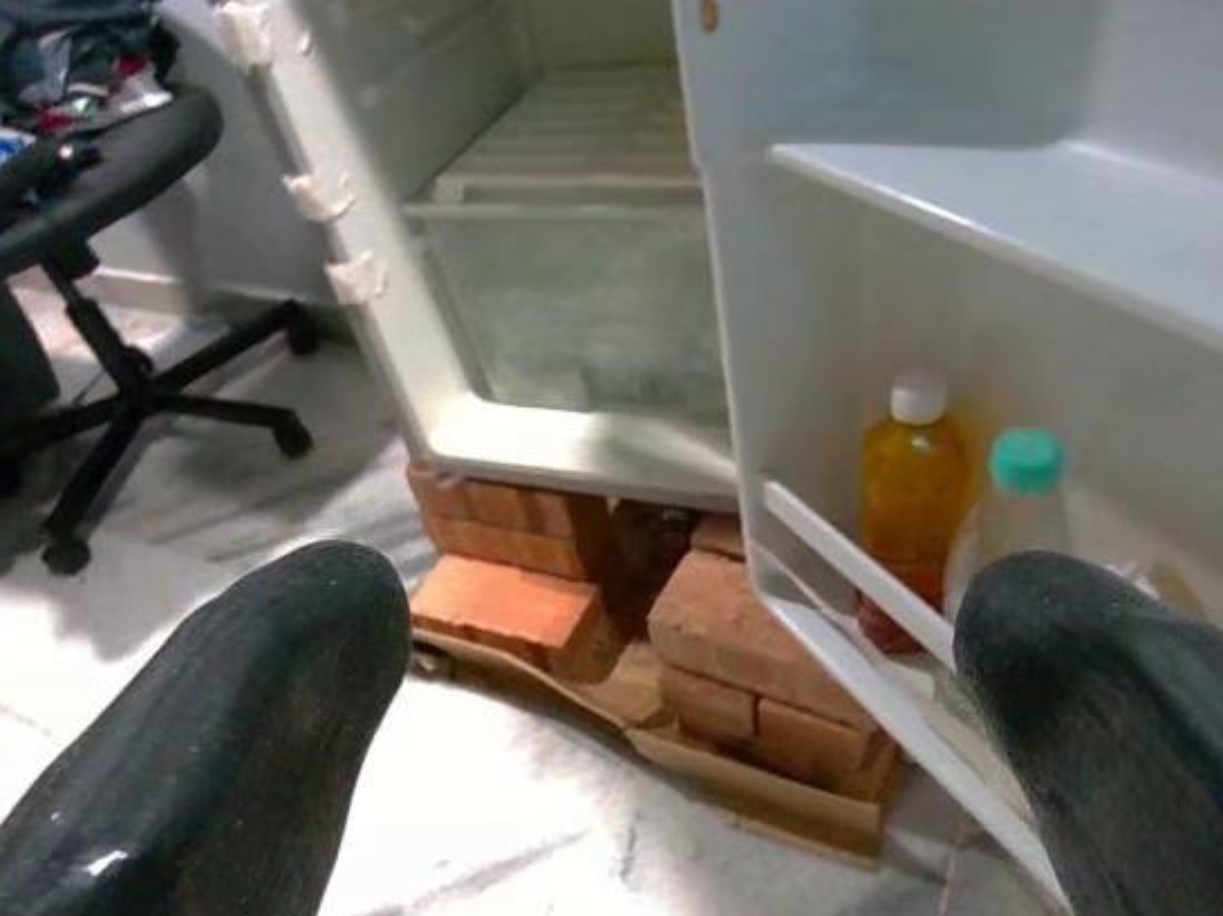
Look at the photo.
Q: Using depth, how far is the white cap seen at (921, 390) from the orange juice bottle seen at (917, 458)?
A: 3.9 cm
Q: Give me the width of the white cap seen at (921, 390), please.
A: Just about 2.8 cm.
